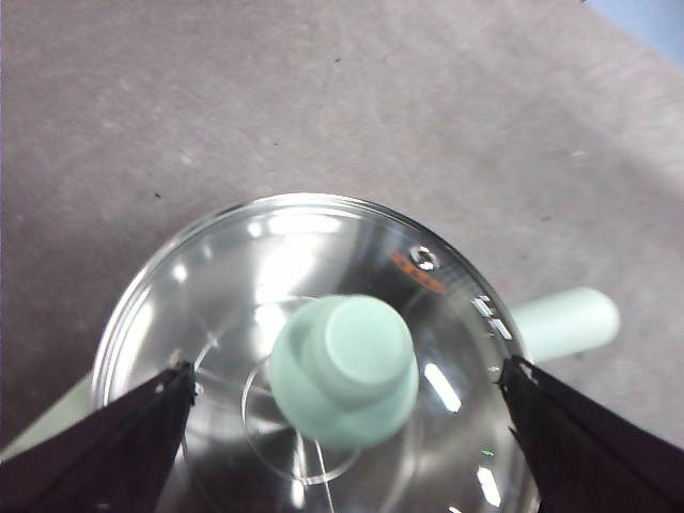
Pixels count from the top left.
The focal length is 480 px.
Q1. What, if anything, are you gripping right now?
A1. Nothing; the fingers are open.

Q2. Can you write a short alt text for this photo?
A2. A shiny lid with a pale green knob covers a pot on a brownish-grey surface, with dark gripper fingers at either side.

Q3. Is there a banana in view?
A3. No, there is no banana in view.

Q4. How far does the green lid knob seen at (344, 369) lie from the point of view of this shot? Answer in m.
A4. 0.135m

